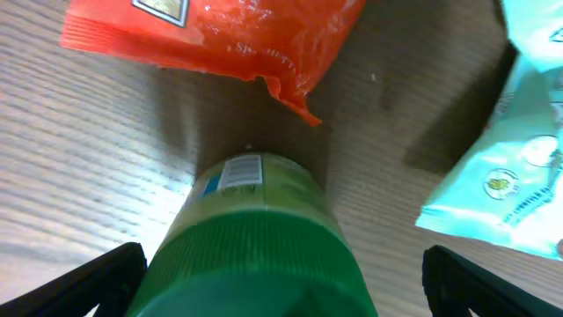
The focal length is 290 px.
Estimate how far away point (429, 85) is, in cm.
13.5
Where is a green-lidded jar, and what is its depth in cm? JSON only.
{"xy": [252, 260], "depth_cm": 6.1}
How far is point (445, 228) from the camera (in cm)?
12.8
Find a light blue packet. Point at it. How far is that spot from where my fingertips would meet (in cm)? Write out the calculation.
Where the fingertips would meet: at (280, 260), depth ~ 9.5 cm
Light blue packet: at (495, 202), depth ~ 11.9 cm
Forward = object depth - fingertip depth = 11.9 - 9.5 = 2.4 cm
Right of the fingertips ~ 9.0 cm
Down from the fingertips ~ -1.6 cm
Distance = sqrt(forward**2 + right**2 + down**2) = sqrt(2.4**2 + 9.0**2 + (-1.6)**2) = 9.5 cm
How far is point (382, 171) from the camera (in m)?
0.15
